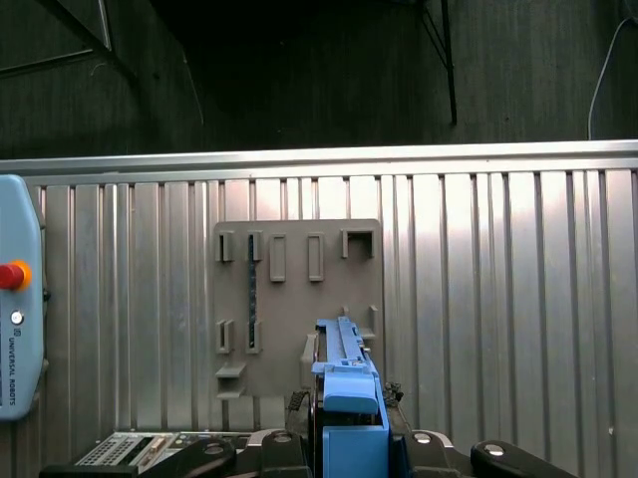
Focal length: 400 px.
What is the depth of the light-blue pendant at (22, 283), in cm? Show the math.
Actual span ≈ 28.4 cm
Endpoints: (22, 178), (22, 417)
Span in the image = 417 - 178 = 239 px
Depth = focal length × actual span / span in the image = 400 × 28.4 / 239 = 47.5 cm
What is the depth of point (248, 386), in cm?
48.4
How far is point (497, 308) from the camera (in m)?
0.49
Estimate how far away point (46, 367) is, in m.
0.48
